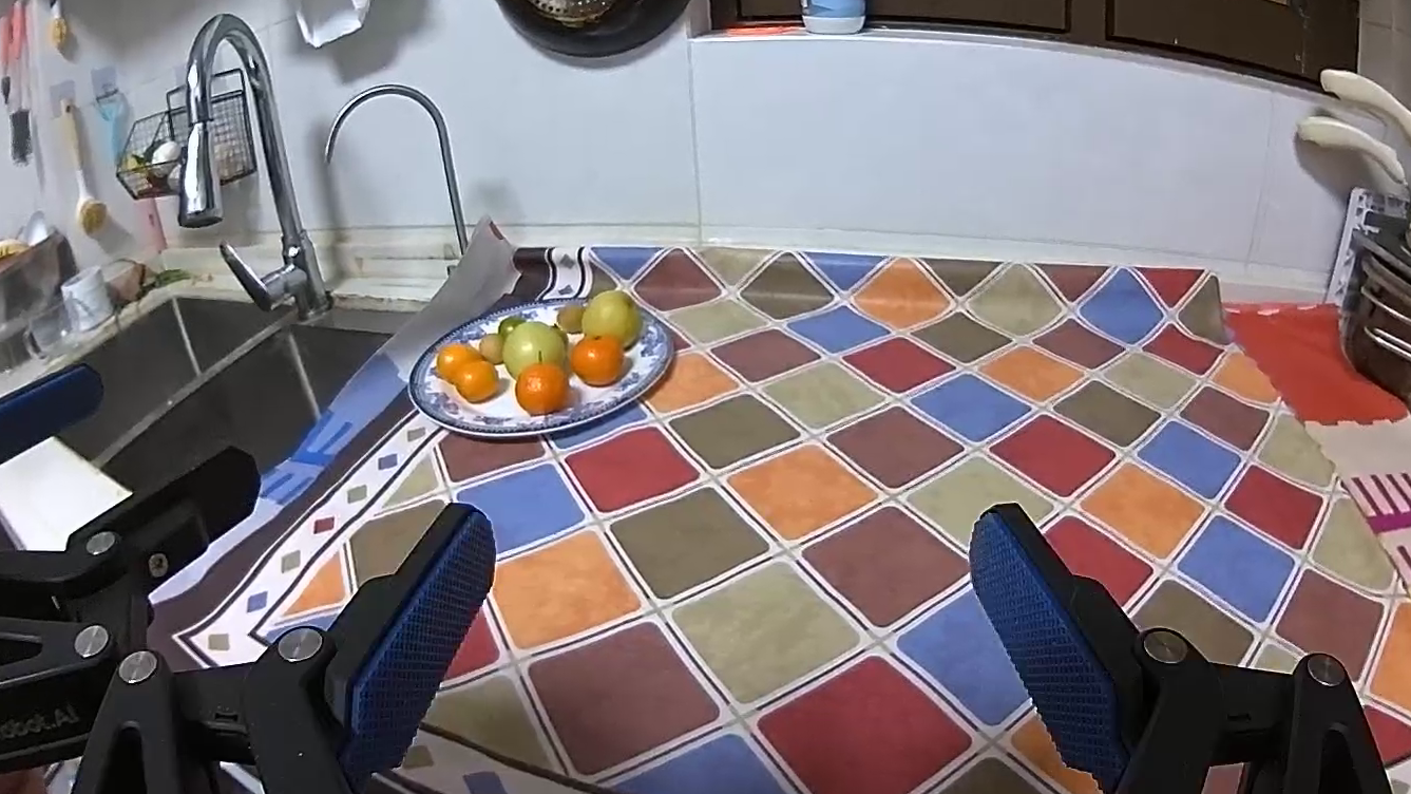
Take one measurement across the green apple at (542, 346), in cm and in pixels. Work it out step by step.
Real size ≈ 5.1 cm
Edge pixels: (502, 353), (566, 342)
Apparent size = √((566 - 502)² + (353 - 342)²) = 65 px
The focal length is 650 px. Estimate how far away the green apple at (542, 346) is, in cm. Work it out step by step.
Distance from the camera = focal length × real size / apparent size = 650 × 5.1 / 65 = 51.0 cm
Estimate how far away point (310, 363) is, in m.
0.595
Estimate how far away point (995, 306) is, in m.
0.570
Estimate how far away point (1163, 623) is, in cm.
25.6
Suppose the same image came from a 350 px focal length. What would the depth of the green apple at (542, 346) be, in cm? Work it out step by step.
Distance from the camera = focal length × real size / apparent size = 350 × 5.1 / 65 = 27.5 cm
